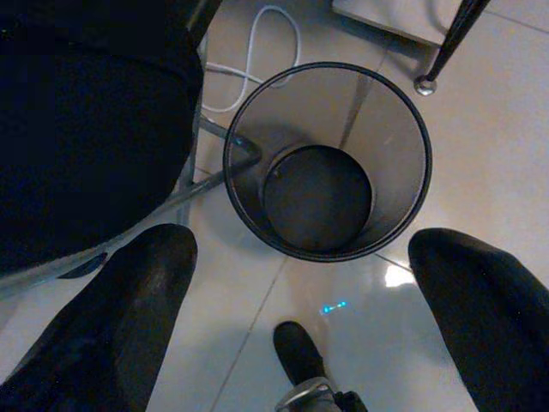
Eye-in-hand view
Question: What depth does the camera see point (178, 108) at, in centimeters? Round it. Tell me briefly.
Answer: Point (178, 108) is at a depth of 23 centimeters.

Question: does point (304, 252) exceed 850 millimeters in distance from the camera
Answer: no

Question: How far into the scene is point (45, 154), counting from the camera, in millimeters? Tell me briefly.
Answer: In this image, the depth of point (45, 154) is roughly 187 millimeters.

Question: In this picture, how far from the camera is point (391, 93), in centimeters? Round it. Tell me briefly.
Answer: Measured from the camera, point (391, 93) is 44 centimeters away.

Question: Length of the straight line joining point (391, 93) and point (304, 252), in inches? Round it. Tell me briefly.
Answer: Going straight from point (391, 93) to point (304, 252) covers 9 inches.

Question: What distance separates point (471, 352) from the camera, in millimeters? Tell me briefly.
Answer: The camera is separated from point (471, 352) by 75 millimeters.

